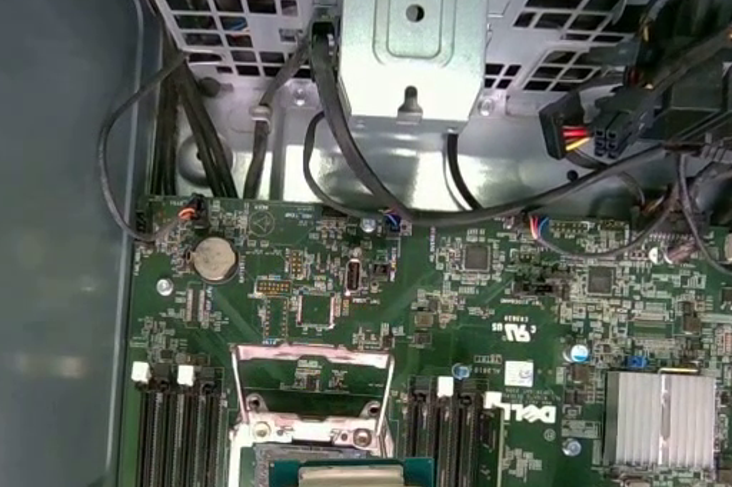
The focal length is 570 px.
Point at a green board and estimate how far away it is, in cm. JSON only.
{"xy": [535, 307], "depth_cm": 26.4}
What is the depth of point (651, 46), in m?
0.185
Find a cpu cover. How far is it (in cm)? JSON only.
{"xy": [313, 369], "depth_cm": 26.6}
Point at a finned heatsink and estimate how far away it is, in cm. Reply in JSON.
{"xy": [659, 420], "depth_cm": 24.9}
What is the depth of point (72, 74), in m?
0.203
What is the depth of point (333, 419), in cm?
25.7
